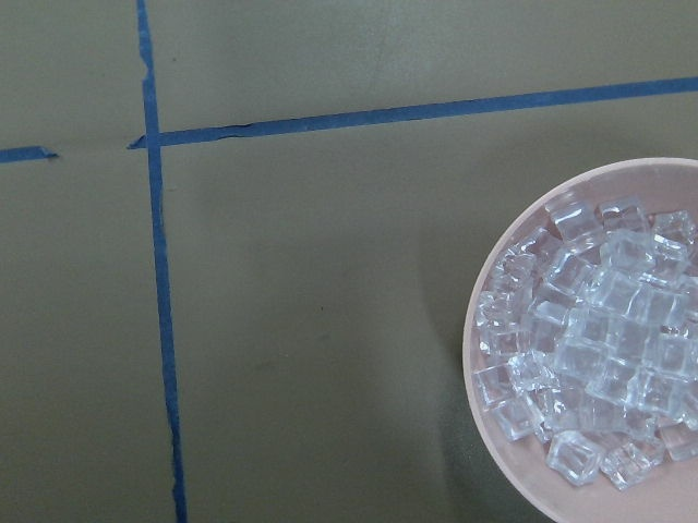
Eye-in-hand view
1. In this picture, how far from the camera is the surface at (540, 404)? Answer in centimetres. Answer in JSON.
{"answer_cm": 30.5}
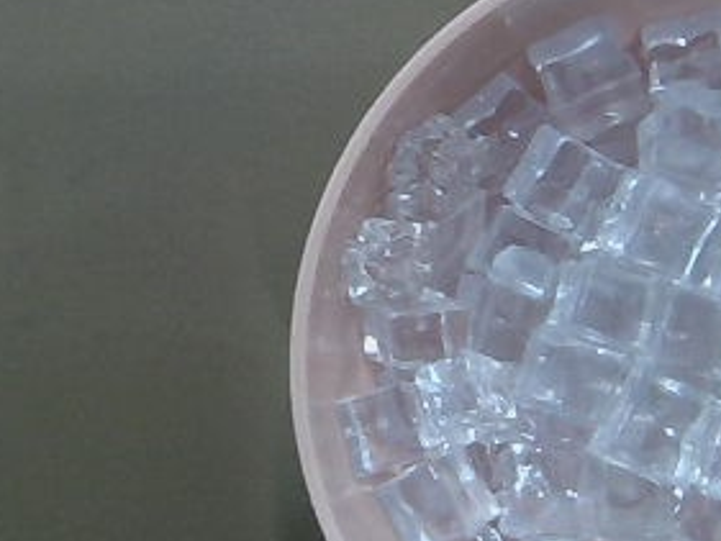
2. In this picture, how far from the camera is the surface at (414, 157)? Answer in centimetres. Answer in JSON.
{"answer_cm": 32.2}
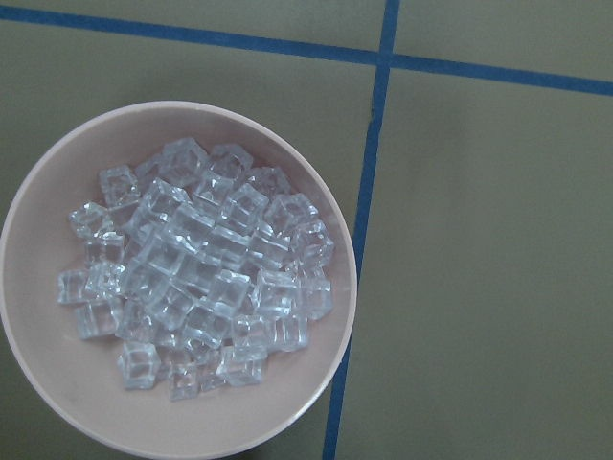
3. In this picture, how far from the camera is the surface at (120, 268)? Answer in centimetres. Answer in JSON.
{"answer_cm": 29.1}
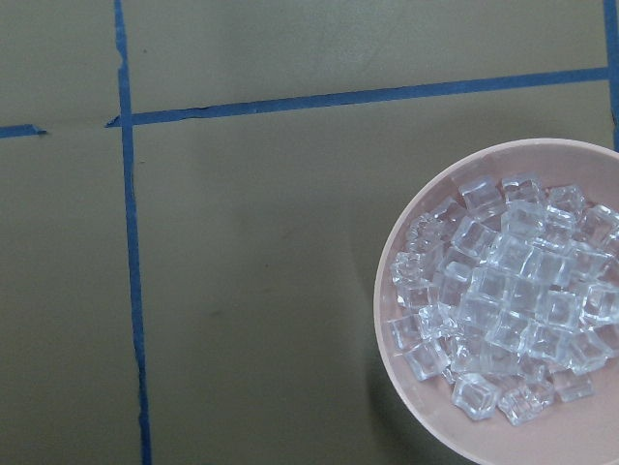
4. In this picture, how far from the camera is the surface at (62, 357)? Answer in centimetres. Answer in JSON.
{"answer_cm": 39.3}
